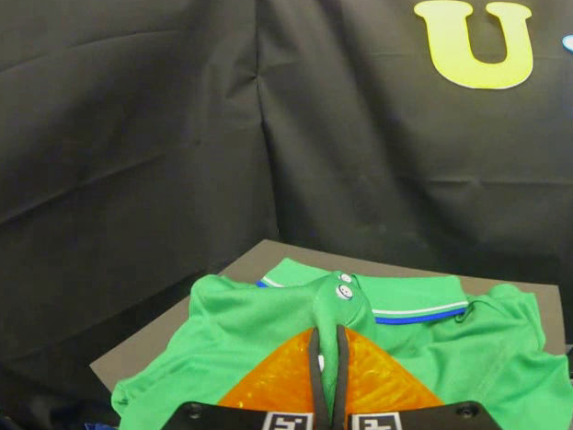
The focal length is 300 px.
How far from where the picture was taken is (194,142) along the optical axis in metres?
0.692

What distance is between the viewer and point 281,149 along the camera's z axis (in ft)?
2.797

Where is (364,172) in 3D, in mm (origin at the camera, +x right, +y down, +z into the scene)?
(224, -141, 844)

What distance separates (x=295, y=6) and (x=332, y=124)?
44.2 cm

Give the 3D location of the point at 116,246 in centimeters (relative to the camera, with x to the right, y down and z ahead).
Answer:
(-39.1, 8.0, 60.5)

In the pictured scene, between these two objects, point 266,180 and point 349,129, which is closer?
point 349,129

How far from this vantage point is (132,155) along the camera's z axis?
592 millimetres

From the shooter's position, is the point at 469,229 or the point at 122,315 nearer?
the point at 122,315

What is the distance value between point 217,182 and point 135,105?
309mm

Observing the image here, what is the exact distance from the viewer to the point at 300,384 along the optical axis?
8.9 cm

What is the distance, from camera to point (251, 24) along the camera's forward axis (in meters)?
0.701

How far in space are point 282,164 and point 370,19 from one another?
553 mm

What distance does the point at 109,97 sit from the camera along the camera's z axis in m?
0.513

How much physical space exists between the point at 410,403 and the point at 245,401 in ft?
0.171

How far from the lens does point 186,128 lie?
666 millimetres

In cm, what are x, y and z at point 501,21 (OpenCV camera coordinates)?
(54.0, -60.6, 48.1)

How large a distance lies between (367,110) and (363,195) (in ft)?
0.941

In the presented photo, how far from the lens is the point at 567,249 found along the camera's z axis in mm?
580

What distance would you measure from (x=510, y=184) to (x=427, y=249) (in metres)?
0.345

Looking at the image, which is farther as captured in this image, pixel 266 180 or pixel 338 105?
pixel 266 180

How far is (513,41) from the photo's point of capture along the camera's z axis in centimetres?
49.1
